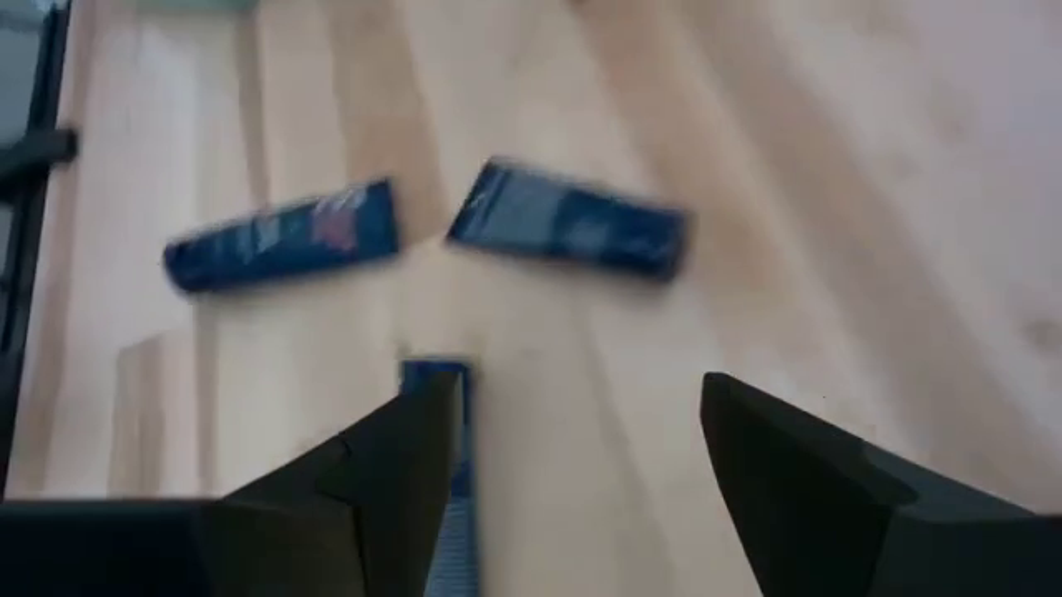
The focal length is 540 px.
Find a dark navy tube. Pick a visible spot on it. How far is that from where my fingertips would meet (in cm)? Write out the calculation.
Where the fingertips would meet: at (584, 393), depth: about 10.9 cm
Dark navy tube: at (329, 232), depth: about 24.5 cm
Forward = object depth - fingertip depth = 24.5 - 10.9 = 13.6 cm
Right of the fingertips: about -10.2 cm
Down from the fingertips: about -4.9 cm
Total distance = sqrt(forward^2 + right^2 + down^2) = sqrt(13.6^2 + (-10.2)^2 + (-4.9)^2) = 17.7 cm
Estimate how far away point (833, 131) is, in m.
0.226
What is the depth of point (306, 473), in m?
0.064
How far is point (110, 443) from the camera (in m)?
0.247
